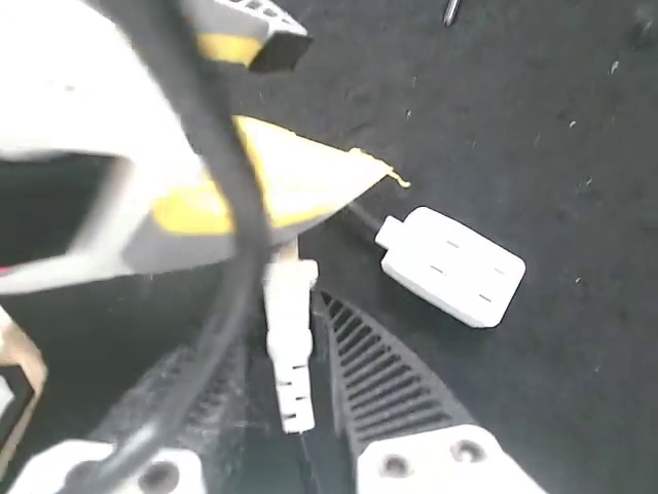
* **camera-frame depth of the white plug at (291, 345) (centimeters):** 11.9
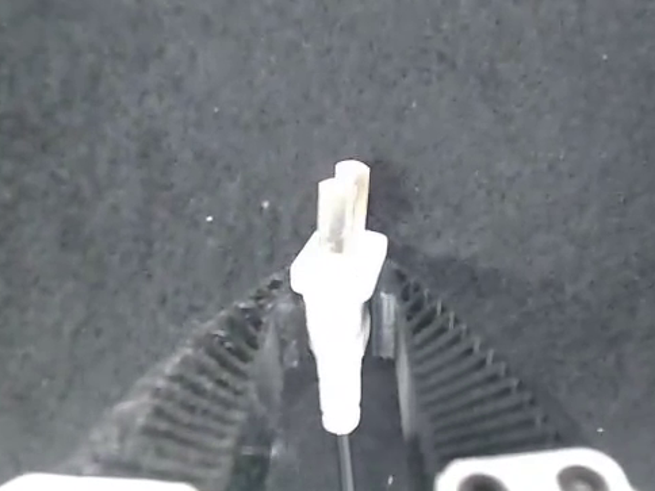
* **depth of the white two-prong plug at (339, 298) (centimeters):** 11.2
